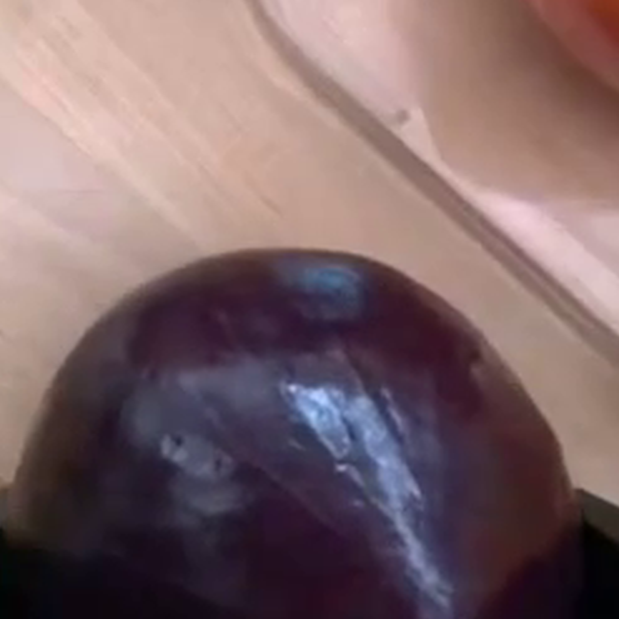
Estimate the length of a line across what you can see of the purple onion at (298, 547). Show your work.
True size ≈ 6.0 cm
Edges: (11, 547), (580, 547)
Apparent size = 580 − 11 = 569 px
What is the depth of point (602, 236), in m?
0.125
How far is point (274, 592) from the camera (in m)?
0.074
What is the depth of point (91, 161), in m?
0.123
